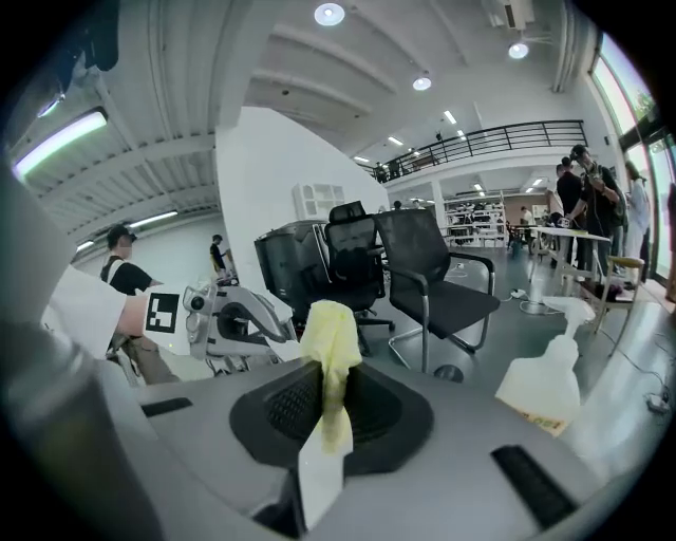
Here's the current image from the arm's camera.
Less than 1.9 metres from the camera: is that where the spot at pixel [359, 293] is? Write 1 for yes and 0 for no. 1
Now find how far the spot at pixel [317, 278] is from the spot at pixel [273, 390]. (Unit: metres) 1.36 metres.
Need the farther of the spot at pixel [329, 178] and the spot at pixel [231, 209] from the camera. The spot at pixel [329, 178].
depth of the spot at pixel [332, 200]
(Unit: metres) 2.89 metres.
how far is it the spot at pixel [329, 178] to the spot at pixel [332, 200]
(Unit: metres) 0.52 metres.
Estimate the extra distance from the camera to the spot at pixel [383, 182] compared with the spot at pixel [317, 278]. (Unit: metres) 4.19 metres.
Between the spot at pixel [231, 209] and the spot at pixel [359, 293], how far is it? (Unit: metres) 1.50 metres.
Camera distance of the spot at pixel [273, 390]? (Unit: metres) 0.06 metres.
